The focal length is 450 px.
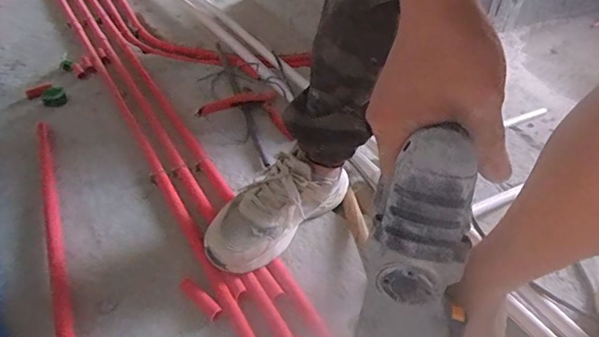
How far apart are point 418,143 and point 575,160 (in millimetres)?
128

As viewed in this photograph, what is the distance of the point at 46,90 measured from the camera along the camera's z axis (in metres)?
1.006

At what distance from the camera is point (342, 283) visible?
676 millimetres

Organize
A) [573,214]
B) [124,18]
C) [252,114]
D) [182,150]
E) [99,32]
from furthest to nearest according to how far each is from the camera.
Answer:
[124,18], [99,32], [252,114], [182,150], [573,214]

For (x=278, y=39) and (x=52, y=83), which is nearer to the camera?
(x=52, y=83)

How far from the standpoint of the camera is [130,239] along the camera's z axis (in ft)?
2.356

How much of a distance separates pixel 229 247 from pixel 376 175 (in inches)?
12.50

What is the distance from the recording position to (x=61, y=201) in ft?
2.498

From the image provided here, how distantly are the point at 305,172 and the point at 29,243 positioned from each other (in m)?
0.432

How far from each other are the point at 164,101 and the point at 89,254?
41.3 cm

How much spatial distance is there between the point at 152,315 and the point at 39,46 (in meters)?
0.891

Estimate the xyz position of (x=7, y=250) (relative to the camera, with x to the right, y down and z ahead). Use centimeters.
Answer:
(-43.1, 11.9, 68.7)

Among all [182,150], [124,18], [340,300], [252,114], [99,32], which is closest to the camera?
[340,300]

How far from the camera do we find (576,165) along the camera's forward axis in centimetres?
30.0

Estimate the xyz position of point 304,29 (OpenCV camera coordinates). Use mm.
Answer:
(14, -417, 1328)

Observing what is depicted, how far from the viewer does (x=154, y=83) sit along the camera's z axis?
1060 millimetres

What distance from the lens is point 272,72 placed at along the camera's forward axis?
1085 millimetres

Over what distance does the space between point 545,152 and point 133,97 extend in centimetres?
89.9

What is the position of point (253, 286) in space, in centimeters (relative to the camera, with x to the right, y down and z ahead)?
(-6.3, 16.2, 63.5)

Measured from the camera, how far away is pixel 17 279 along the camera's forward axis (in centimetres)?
65.2

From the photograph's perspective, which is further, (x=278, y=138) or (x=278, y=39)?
(x=278, y=39)

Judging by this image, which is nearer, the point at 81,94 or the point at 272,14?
the point at 81,94

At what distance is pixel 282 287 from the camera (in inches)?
25.56
